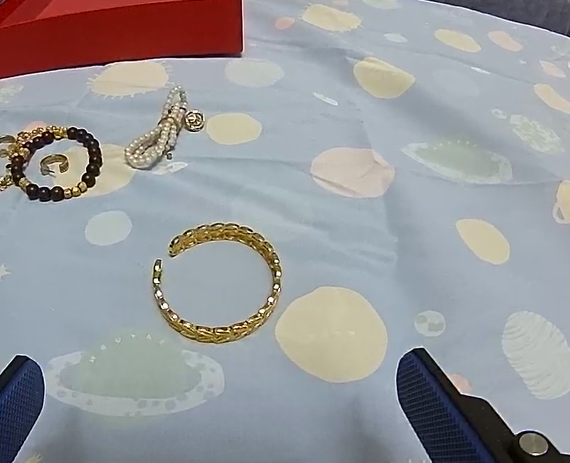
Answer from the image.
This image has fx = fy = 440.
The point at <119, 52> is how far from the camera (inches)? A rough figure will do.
12
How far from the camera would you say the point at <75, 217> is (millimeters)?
208
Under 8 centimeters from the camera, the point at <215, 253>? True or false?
False.
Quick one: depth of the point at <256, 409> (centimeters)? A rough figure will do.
15
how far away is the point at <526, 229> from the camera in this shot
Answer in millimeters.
227
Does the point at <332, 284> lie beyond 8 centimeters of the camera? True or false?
True.
